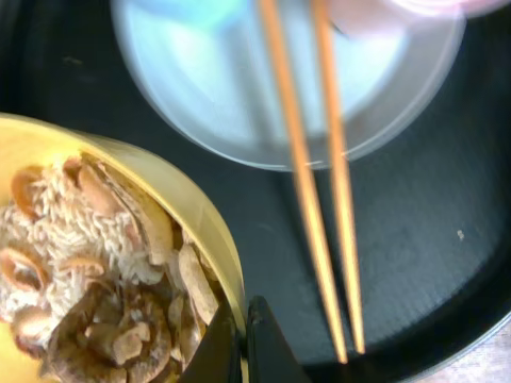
[request] To grab the shallow black tray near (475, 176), do I steer left or right?
[reply] Right
[request] how far ahead of the gripper tips is the shallow black tray along its axis
[reply] Approximately 12.5 centimeters
